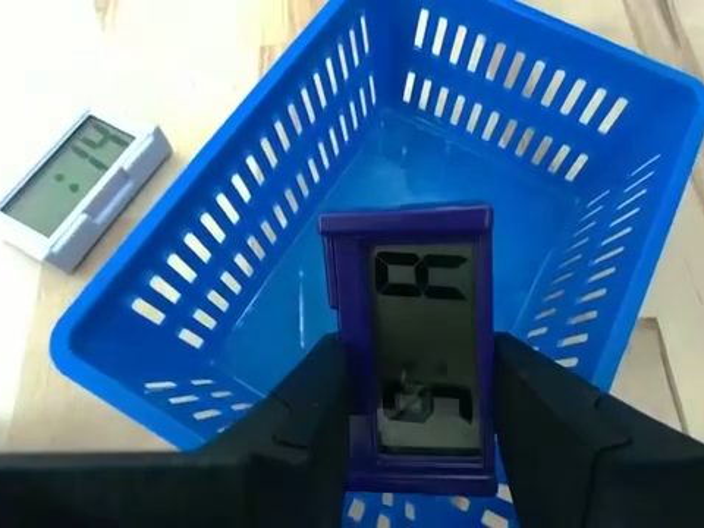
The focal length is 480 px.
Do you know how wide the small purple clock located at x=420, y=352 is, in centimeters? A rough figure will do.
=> About 3 centimeters, judging by the image.
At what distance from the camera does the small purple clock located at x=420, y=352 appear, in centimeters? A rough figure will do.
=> Its depth is about 9 centimeters.
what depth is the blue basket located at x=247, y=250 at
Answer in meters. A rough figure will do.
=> The blue basket located at x=247, y=250 sits about 0.15 meters away.
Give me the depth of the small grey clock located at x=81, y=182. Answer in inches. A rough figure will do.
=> I'd say 7 inches.
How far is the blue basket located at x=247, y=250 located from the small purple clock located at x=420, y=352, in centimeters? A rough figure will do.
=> About 8 centimeters.
